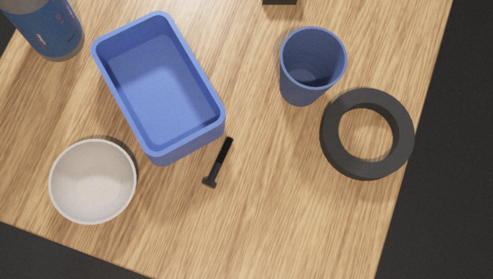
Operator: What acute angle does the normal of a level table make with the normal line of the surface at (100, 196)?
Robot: around 0 deg
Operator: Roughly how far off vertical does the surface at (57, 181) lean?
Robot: around 24 deg
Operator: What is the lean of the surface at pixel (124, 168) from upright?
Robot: around 38 deg
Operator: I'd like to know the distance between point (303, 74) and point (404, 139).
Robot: around 0.151 m
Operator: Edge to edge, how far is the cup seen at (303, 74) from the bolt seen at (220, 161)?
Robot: around 0.085 m
